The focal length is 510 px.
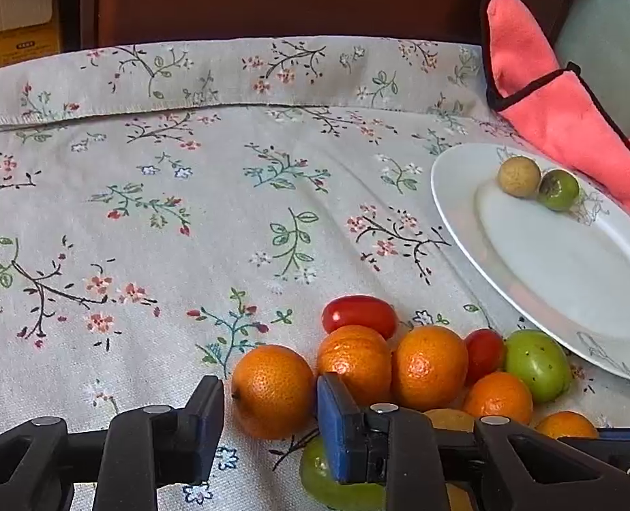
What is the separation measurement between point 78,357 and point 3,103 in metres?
0.183

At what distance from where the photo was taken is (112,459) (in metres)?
0.078

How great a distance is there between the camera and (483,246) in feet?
0.837

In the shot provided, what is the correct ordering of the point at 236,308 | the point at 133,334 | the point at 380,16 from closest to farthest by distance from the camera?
the point at 133,334, the point at 236,308, the point at 380,16

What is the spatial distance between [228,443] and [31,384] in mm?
77

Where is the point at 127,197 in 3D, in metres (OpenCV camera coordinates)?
(-0.093, -0.029, 0.240)

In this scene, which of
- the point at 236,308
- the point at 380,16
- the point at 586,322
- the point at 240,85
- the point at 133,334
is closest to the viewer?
the point at 133,334

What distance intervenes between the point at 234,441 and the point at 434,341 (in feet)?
0.264

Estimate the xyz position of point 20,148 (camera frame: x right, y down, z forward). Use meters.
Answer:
(-0.166, -0.062, 0.250)

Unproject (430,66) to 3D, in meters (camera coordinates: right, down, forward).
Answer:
(0.096, -0.153, 0.387)

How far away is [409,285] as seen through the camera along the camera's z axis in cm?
24.1

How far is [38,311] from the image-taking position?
0.186 meters

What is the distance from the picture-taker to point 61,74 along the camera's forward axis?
0.274 m

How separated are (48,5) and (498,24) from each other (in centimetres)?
39.0

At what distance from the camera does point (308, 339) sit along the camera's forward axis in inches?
8.14

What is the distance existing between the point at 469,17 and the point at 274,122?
8.91 inches

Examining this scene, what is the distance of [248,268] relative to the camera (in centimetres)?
22.7

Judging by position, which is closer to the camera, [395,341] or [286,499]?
[286,499]

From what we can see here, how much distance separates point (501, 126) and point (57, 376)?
0.399 metres

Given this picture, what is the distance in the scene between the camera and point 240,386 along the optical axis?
0.155 m

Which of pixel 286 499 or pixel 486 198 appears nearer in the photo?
pixel 286 499

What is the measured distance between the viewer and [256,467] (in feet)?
0.535

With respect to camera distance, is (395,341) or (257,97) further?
(257,97)
